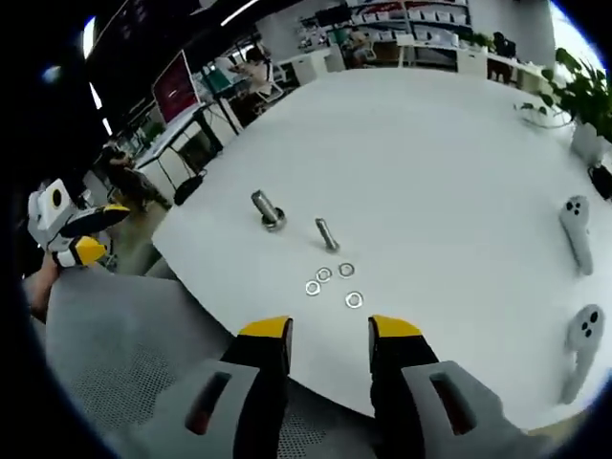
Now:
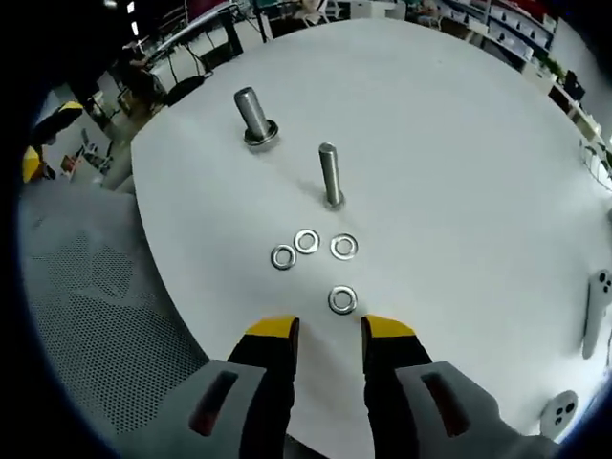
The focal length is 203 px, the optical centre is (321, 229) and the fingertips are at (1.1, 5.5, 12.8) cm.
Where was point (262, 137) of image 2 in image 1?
[275, 221]
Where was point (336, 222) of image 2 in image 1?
[337, 259]
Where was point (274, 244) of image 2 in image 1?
[305, 282]
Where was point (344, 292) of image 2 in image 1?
[354, 296]
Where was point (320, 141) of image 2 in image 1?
[313, 212]
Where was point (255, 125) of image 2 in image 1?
[269, 215]
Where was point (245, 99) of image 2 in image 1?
[260, 200]
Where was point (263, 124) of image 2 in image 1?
[274, 212]
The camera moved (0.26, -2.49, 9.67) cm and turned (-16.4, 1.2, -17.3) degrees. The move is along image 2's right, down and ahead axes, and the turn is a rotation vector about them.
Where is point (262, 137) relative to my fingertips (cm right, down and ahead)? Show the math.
Same point in image 1: (275, 221)
Lens distortion: too large to triangulate
Depth ≈ 17.7 cm
Right of the camera ≈ -5.8 cm
Down from the camera ≈ -9.0 cm
From the fingertips = (right, down, depth) − fingertips = (-5.8, -9.0, 17.7) − (1.1, 5.5, 12.8) = (-6.9, -14.5, 4.9) cm
Between the fingers? no
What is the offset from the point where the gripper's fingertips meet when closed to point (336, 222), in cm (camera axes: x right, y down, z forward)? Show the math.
Same point in image 1: (337, 259)
Lens distortion: small
Without the rotation = (337, 259) rotated by (16.4, -1.2, 17.3) degrees = (332, 204)
Shift in y = 204 − 222 = -18 px
Pixels from centre = 204 − 229 = -25 px
Depth = (focal length × move down − pixels from centre × move ahead) / shift = (203 × (-2.49) − (-25) × 9.67) / (-18) = (-505.47 − (-241.75)) / (-18) = -263.72 / (-18) = 14.7 cm
Right of the camera = (x − centre x) × depth / focal length = (336 − 321) × 14.7 / 203 = 1.1 cm
Down from the camera = (y − centre y) × depth / focal length = (222 − 229) × 14.7 / 203 = -0.5 cm
From the fingertips = (right, down, depth) − fingertips = (1.1, -0.5, 14.7) − (1.1, 5.5, 12.8) = (0.0, -6.0, 1.9) cm
Between the fingers? no
